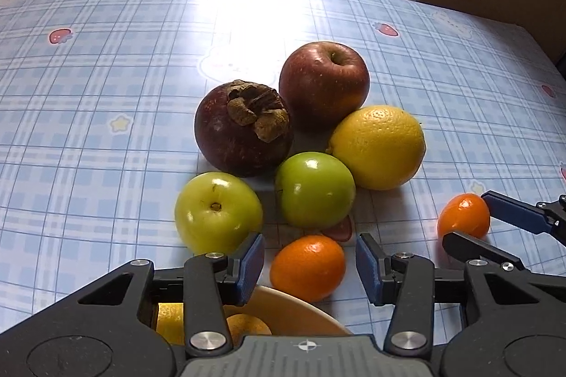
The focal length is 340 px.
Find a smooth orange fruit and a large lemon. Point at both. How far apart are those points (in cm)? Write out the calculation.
Smooth orange fruit: pixel (308, 269), depth: about 16.0 cm
Large lemon: pixel (379, 144), depth: about 19.9 cm
Difference across the image: about 7.5 cm
Depth difference = 19.9 - 16.0 = 3.9 cm
Straight-line distance = sqrt(difference across the image^2 + depth difference^2) = sqrt(7.5^2 + 3.9^2) = 8.5 cm
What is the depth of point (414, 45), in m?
0.360
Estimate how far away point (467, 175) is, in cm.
26.8
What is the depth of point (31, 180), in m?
0.175
